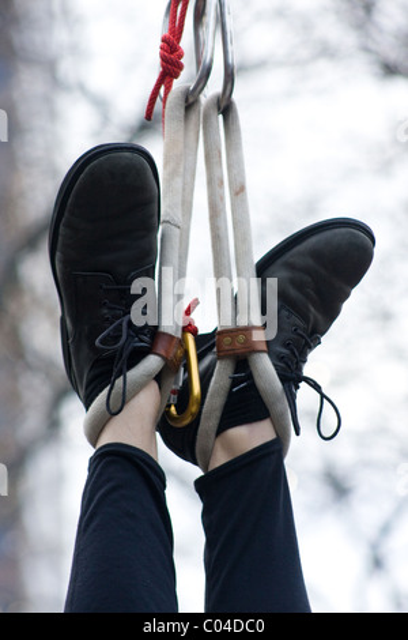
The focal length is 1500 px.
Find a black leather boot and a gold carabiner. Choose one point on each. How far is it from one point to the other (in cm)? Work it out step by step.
Black leather boot: pixel (104, 263), depth ≈ 144.0 cm
Gold carabiner: pixel (192, 386), depth ≈ 141.7 cm
Difference across the image ≈ 14.5 cm
Depth difference = 144.0 − 141.7 = 2.3 cm
Total distance = √(difference across the image² + depth difference²) = √(14.5² + 2.3²) = 14.7 cm
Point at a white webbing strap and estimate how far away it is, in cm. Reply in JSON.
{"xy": [242, 275], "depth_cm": 143.4}
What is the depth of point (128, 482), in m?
1.331
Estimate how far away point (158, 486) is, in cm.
135.0
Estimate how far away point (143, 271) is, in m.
1.447
